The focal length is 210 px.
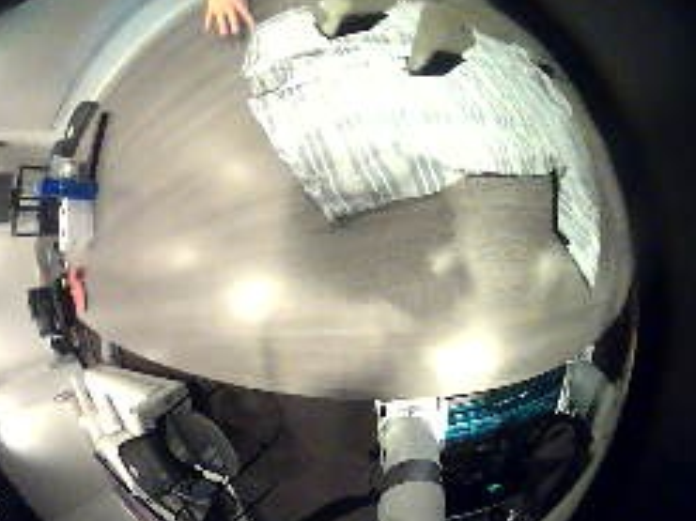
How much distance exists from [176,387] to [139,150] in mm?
1515

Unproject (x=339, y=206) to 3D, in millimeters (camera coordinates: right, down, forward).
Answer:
(-8, -66, 269)

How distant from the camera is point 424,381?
0.27 metres

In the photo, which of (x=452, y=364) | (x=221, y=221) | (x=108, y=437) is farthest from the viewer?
(x=108, y=437)

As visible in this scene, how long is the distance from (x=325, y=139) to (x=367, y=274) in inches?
7.52

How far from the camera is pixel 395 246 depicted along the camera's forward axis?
0.915 ft

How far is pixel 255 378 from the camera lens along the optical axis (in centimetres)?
29.9

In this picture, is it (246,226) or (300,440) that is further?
(300,440)

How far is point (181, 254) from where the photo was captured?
1.043 ft

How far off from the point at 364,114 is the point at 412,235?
0.562 feet

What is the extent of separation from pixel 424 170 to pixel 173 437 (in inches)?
65.86

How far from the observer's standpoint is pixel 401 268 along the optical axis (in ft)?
0.91

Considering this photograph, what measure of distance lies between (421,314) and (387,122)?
247 millimetres

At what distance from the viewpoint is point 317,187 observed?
0.895 ft

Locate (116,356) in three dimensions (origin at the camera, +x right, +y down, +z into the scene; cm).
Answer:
(-251.4, 104.6, 122.5)

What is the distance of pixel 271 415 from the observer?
3.590 feet

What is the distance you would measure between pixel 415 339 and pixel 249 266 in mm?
260

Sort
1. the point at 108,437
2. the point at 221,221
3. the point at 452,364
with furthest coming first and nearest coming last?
1. the point at 108,437
2. the point at 221,221
3. the point at 452,364

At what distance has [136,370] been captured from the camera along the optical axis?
3.956 ft

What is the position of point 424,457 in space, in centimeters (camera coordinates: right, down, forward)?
(14.3, 27.0, 23.6)

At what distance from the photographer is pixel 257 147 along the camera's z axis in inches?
11.82

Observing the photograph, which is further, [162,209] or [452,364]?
[162,209]

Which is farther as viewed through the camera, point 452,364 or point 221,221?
point 221,221
